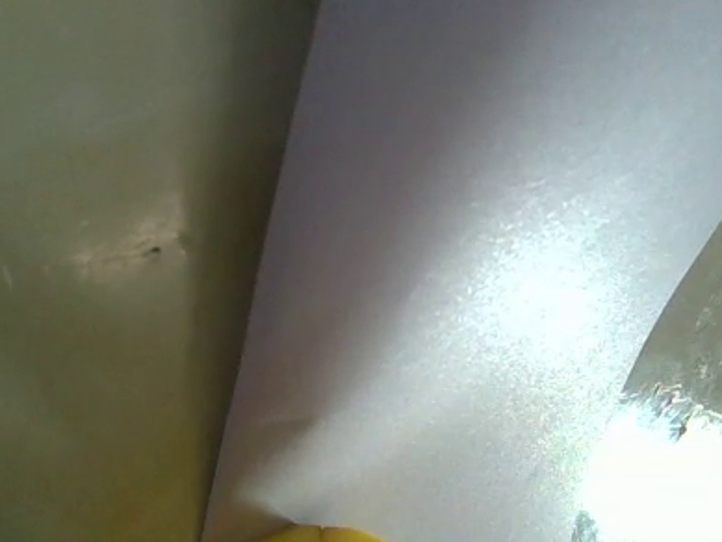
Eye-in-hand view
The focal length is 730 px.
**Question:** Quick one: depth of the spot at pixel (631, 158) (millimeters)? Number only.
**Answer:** 116

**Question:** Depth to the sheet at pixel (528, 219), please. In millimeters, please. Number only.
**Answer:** 101

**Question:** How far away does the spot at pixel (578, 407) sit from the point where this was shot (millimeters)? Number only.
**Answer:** 139

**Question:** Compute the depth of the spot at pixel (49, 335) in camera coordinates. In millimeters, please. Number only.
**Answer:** 55

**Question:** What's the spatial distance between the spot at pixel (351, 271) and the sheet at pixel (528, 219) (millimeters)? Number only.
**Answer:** 33

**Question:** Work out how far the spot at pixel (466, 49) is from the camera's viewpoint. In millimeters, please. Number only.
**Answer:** 78

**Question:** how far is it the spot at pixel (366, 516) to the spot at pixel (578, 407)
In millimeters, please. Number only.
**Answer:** 57

